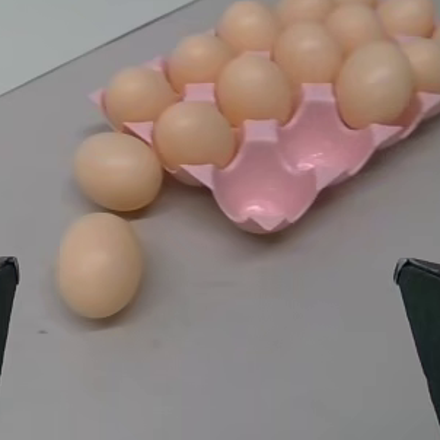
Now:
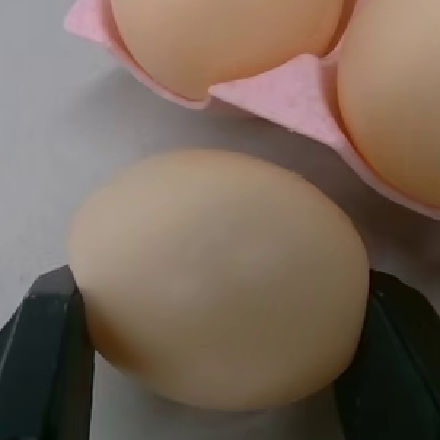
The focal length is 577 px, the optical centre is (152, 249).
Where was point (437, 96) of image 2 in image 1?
[168, 129]
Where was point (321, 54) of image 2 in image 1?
[157, 124]
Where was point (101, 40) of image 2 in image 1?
[99, 102]
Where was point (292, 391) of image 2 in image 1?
[116, 196]
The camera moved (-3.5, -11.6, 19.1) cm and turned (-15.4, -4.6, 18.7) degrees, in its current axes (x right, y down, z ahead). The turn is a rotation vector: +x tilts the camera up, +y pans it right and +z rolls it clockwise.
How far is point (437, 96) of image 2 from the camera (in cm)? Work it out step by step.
Match in image 1: (168, 129)
Lens distortion: small
With the camera's turn undone = (168, 129) rotated by (15.4, 4.6, -18.7) degrees = (147, -51)
Disparity in x = 147 - 437 = -290 px
Pixels from centre = 147 - 152 = -5 px
Depth = (focal length * move right - pixels from centre * move ahead) / disparity = (577 * (-3.5) - (-5) * 19.1) / (-290) = (-2019.5 - (-95.5)) / (-290) = -1924 / (-290) = 6.6 cm
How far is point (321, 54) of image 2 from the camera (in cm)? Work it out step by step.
Match in image 1: (157, 124)
Lens distortion: small
With the camera's turn undone = (157, 124) rotated by (15.4, 4.6, -18.7) degrees = (134, -52)
Disparity in x = 134 - 321 = -187 px
Pixels from centre = 134 - 152 = -18 px
Depth = (focal length * move right - pixels from centre * move ahead) / disparity = (577 * (-3.5) - (-18) * 19.1) / (-187) = (-2019.5 - (-343.8)) / (-187) = -1675.7 / (-187) = 9.0 cm
